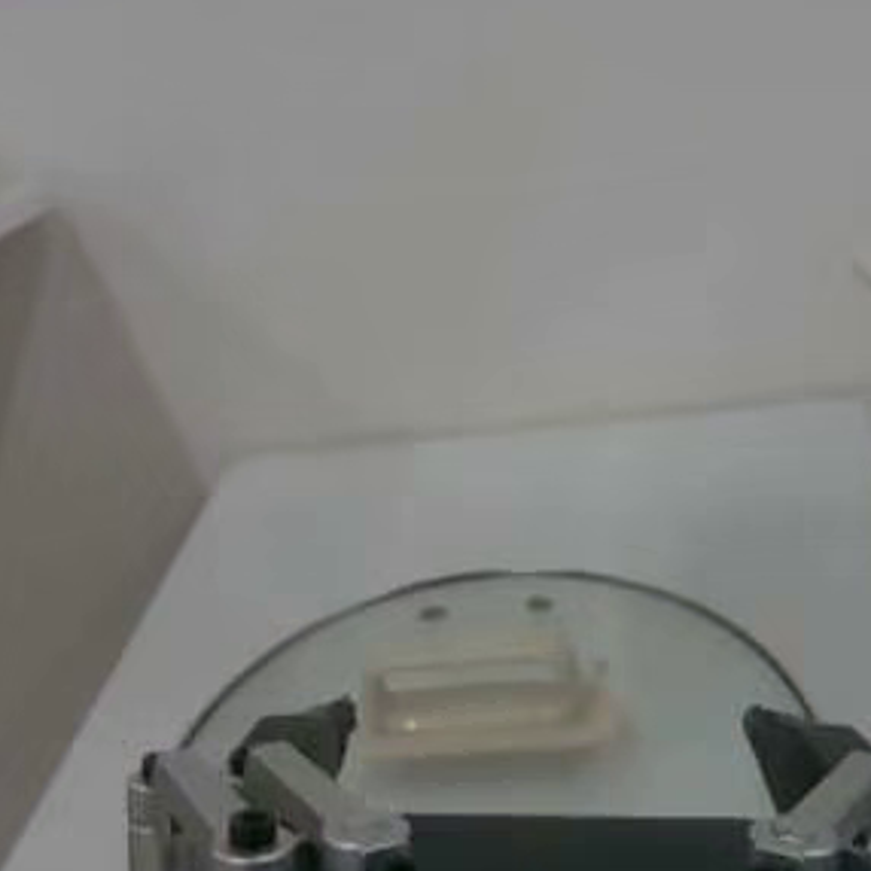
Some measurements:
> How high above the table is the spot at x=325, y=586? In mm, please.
0 mm
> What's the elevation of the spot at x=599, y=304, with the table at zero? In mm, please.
81 mm
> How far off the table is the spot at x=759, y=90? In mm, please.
203 mm
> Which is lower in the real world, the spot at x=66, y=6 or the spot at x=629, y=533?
the spot at x=629, y=533
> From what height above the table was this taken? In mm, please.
314 mm
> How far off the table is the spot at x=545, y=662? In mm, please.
56 mm
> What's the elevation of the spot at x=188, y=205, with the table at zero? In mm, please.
176 mm
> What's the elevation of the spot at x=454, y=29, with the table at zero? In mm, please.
257 mm
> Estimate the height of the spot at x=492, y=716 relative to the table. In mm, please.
34 mm
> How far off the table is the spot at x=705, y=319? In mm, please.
63 mm
